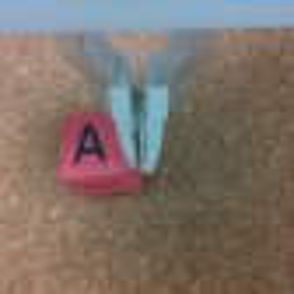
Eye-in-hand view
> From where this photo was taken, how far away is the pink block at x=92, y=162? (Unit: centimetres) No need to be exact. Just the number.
17
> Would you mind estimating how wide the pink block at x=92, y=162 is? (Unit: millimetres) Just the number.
30
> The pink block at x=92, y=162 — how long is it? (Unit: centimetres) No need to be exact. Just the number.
4
